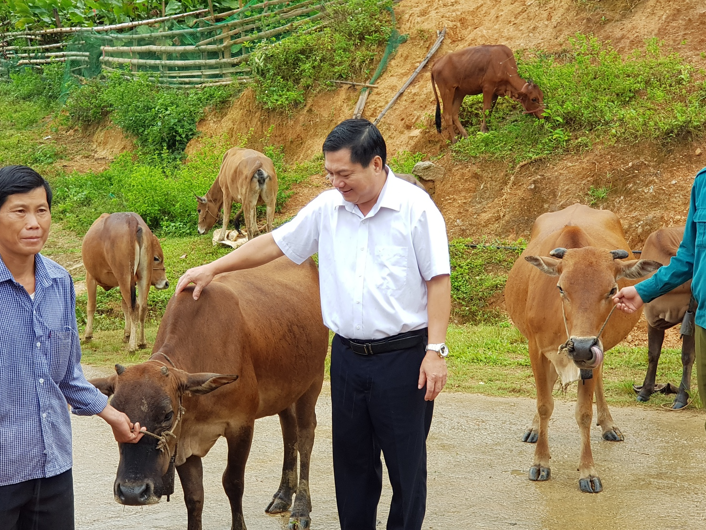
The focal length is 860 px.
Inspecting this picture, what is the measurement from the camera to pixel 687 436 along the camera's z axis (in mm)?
7031

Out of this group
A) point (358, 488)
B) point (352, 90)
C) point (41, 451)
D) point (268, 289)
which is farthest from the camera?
point (352, 90)

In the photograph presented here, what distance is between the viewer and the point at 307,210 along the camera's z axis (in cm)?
454

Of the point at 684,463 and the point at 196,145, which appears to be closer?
the point at 684,463

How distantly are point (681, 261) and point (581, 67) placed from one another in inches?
428

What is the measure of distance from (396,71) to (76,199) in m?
7.05

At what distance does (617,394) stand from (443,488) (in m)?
3.01

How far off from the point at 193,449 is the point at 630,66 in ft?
39.3

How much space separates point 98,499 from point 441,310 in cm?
318

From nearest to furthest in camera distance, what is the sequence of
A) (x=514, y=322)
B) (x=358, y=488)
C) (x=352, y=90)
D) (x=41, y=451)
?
(x=41, y=451) < (x=358, y=488) < (x=514, y=322) < (x=352, y=90)

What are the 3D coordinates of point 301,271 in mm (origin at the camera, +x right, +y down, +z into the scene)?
(-368, 47, 6171)

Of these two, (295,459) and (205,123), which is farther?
(205,123)

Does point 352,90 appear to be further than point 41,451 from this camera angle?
Yes

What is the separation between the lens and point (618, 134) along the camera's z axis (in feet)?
43.5

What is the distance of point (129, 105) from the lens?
21.0m

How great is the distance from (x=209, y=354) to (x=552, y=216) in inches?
183

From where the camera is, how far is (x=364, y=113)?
1707cm

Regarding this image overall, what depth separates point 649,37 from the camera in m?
15.1

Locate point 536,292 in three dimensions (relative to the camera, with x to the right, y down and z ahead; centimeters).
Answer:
(140, 21, 660)

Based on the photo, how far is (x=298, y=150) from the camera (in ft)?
59.6

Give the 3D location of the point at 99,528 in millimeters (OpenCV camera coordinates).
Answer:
(-1633, 1694, 5445)

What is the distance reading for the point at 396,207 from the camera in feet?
13.6

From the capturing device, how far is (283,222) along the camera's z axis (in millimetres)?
15957
